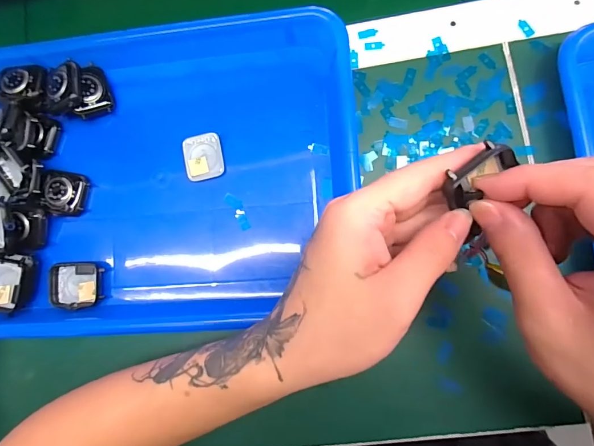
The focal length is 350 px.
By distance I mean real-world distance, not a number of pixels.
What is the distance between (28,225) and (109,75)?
0.150 metres

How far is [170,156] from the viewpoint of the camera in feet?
1.029

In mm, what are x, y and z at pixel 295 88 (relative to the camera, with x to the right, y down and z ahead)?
(-2, -116, 305)

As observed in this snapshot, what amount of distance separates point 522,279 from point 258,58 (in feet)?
0.849

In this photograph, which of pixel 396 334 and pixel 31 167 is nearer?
pixel 396 334

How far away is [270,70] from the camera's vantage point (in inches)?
12.08

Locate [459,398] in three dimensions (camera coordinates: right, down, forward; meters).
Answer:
(0.122, 0.132, 0.273)

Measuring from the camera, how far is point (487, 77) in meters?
0.297

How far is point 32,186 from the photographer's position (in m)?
0.290

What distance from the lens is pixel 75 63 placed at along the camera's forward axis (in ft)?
0.974

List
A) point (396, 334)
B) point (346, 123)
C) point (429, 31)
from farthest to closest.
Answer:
point (429, 31) → point (346, 123) → point (396, 334)

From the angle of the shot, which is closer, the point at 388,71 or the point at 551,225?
the point at 551,225

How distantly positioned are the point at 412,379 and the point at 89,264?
0.938ft

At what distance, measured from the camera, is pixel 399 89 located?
11.89 inches

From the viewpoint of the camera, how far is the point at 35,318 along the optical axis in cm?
29.3

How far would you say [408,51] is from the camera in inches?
11.96

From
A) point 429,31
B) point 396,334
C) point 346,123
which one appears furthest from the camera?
point 429,31

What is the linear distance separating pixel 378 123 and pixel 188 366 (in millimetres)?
235

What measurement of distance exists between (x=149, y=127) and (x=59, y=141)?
8.1cm

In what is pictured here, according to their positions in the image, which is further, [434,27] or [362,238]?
[434,27]

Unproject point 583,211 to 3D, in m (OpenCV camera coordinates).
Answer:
(0.110, -0.004, 0.141)

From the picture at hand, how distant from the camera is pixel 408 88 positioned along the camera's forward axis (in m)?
0.301

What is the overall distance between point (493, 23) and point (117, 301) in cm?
39.3
